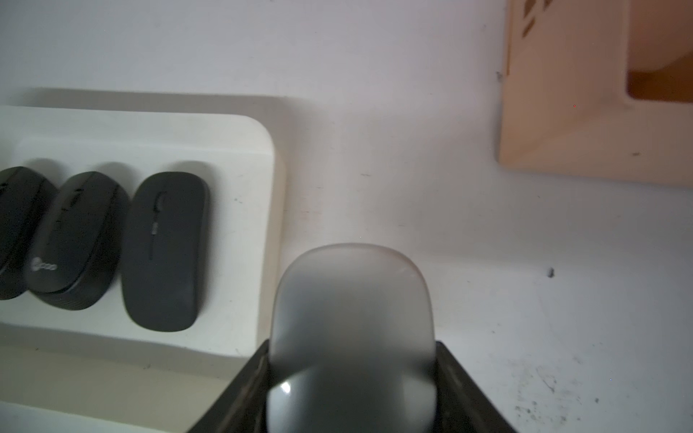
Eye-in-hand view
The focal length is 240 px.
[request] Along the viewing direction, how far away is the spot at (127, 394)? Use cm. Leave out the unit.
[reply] 17.4
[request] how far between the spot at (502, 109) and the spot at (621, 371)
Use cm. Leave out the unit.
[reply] 19.0
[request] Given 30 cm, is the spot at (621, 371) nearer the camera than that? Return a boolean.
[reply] True
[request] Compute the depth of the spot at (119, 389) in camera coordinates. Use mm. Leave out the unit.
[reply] 179
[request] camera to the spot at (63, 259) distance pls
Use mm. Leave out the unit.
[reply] 174
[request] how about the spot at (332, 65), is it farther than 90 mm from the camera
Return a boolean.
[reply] True
